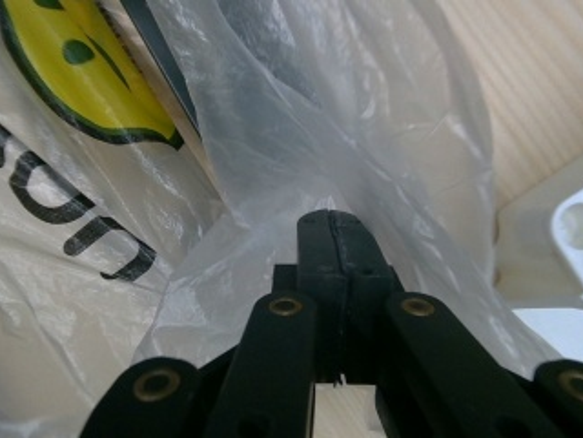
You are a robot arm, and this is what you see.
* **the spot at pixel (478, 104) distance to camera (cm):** 21
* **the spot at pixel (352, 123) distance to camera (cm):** 21
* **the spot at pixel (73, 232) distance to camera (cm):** 21
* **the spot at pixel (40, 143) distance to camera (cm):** 21
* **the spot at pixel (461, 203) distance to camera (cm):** 21
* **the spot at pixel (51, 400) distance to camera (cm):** 20
